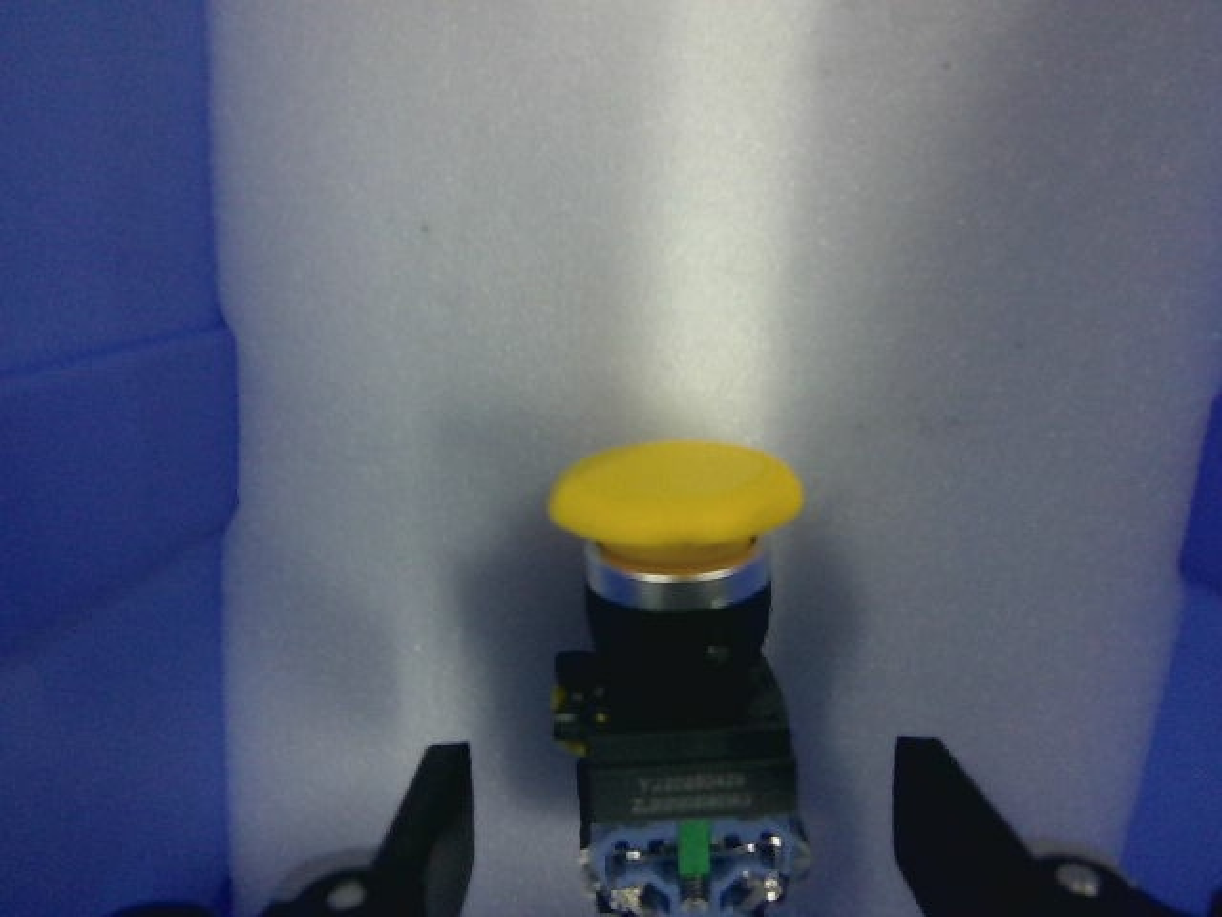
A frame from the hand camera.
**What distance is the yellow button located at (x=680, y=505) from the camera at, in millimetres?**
133 millimetres

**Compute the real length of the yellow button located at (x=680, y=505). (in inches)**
1.6 inches

